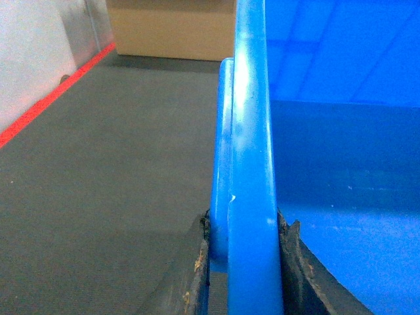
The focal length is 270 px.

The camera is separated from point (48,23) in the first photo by 77cm.
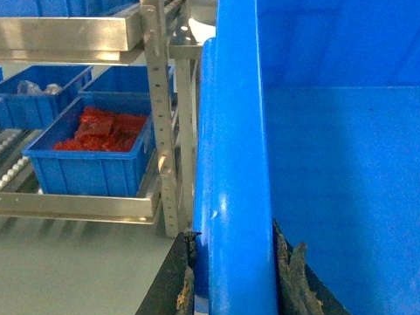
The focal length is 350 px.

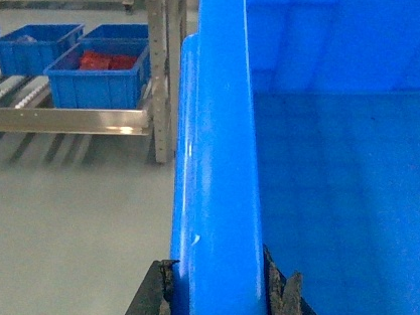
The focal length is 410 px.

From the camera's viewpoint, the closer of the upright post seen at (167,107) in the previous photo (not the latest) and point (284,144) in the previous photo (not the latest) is point (284,144) in the previous photo (not the latest).
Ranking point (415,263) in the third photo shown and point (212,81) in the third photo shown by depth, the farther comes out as point (415,263) in the third photo shown.
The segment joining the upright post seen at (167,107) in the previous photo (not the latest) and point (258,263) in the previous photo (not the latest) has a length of 94cm.
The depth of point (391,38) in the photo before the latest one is 27cm.
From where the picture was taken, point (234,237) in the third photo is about 9cm away.
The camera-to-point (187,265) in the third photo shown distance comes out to 9cm.
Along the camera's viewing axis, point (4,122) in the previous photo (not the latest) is 149cm out.
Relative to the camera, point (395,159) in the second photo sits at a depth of 28cm.
